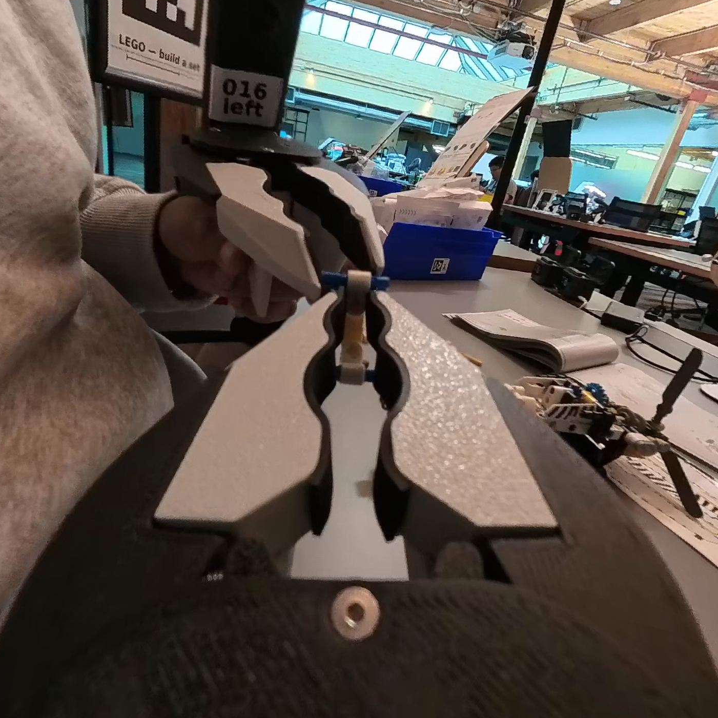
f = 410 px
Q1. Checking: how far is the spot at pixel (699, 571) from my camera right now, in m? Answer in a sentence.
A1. Relative to the camera, the spot at pixel (699, 571) sits at a depth of 0.250 m.

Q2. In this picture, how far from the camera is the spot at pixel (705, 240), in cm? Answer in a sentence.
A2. The spot at pixel (705, 240) sits 362.4 cm from the camera.

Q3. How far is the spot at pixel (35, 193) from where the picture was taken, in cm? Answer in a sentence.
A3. The camera is separated from the spot at pixel (35, 193) by 15.4 cm.

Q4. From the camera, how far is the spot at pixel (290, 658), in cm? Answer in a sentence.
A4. Seen from the camera, the spot at pixel (290, 658) lies at a depth of 4.9 cm.

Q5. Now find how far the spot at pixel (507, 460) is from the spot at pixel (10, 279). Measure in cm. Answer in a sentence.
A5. Measured in 3D, the distance from the spot at pixel (10, 279) to the spot at pixel (507, 460) is 17.0 cm.

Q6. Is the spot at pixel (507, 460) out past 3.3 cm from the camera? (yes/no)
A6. yes

